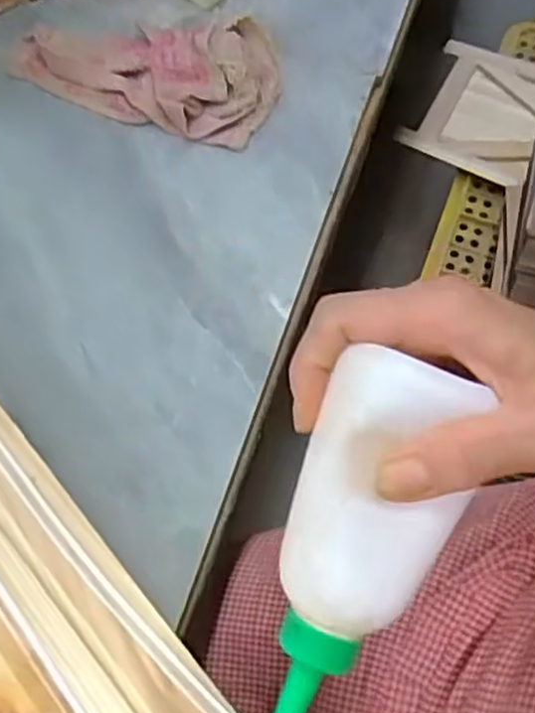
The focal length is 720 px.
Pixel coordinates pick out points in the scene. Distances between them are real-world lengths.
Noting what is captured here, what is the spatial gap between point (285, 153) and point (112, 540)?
270 millimetres

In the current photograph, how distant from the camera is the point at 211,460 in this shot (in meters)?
0.392

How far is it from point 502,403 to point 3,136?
39.3 centimetres

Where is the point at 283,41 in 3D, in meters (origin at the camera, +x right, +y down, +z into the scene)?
(0.013, -0.221, 0.521)

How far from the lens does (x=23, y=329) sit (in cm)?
43.1

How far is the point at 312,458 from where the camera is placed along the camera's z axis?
252 mm

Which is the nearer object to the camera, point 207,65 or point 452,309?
point 452,309

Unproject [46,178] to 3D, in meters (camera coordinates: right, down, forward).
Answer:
(-0.138, -0.111, 0.474)

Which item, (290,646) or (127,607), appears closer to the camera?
(290,646)

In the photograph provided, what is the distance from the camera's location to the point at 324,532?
24.6 cm

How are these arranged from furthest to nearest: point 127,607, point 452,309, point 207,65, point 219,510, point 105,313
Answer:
1. point 207,65
2. point 105,313
3. point 219,510
4. point 127,607
5. point 452,309

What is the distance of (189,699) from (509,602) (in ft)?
0.643

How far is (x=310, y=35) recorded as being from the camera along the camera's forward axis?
531 mm

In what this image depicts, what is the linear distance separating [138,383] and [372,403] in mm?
205

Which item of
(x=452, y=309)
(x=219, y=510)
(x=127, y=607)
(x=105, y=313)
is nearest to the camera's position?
(x=452, y=309)

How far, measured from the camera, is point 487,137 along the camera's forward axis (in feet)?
3.088

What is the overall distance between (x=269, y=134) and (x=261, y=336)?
153 millimetres

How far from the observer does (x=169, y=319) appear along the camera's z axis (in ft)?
1.411

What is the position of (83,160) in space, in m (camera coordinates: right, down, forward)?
(-0.117, -0.125, 0.481)

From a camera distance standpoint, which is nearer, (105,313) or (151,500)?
(151,500)

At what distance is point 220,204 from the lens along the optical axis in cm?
46.4

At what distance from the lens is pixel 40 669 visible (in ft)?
0.879

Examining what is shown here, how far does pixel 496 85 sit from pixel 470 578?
0.785 m
